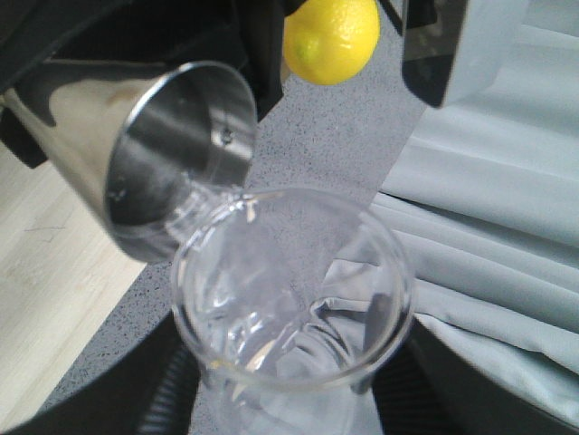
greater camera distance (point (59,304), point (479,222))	Point (479,222).
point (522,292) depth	0.507 metres.
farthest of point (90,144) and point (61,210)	Point (61,210).
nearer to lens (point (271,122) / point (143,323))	Point (143,323).
